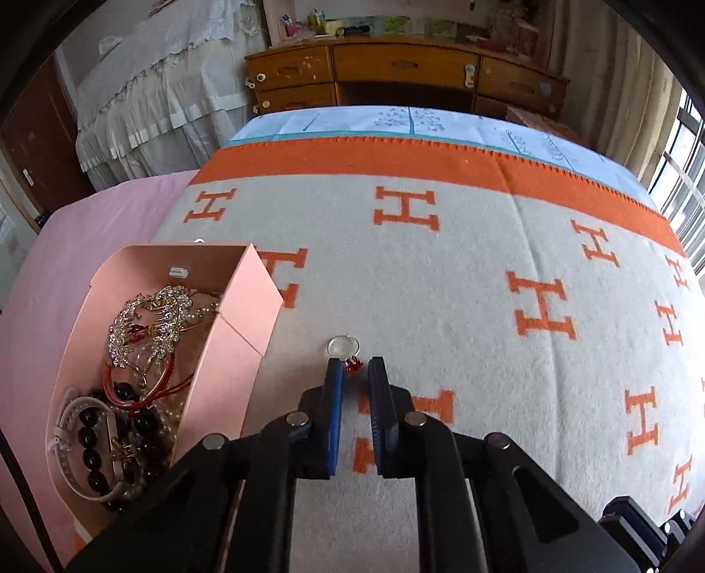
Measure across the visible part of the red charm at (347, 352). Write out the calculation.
True size ≈ 2.1 cm
Endpoints: (332, 338), (362, 366)
Size in the image = √((362 - 332)² + (366 - 338)²) = 41 px
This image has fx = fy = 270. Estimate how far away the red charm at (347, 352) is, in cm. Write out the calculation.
Distance from the camera = focal length · true size / size in the image = 270 · 2.1 / 41 = 13.8 cm
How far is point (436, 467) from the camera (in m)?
0.058
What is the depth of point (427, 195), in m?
0.191
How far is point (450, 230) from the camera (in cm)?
17.0
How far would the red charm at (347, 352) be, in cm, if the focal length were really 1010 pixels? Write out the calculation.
Distance from the camera = focal length · true size / size in the image = 1010 · 2.1 / 41 = 51.7 cm
